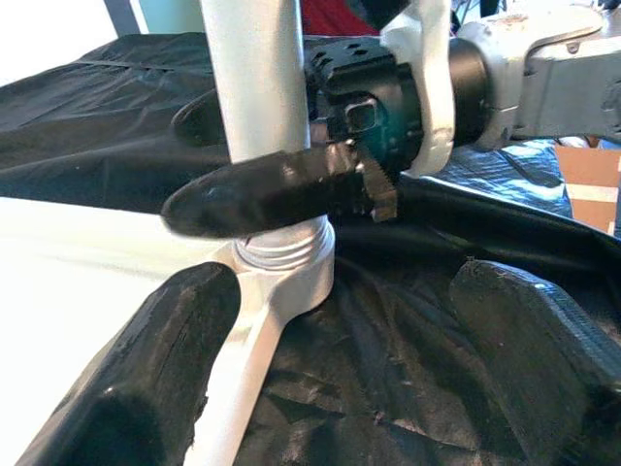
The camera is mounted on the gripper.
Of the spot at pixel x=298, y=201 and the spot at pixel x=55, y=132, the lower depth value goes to the spot at pixel x=298, y=201.
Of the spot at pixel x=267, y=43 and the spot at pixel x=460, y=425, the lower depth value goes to the spot at pixel x=267, y=43.
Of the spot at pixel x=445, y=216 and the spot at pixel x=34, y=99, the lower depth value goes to the spot at pixel x=445, y=216.
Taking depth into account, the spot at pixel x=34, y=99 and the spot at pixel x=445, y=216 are 49 cm apart.
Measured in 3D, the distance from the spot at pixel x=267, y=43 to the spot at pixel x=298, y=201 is 6 cm.
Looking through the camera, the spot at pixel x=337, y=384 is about 18 cm away.
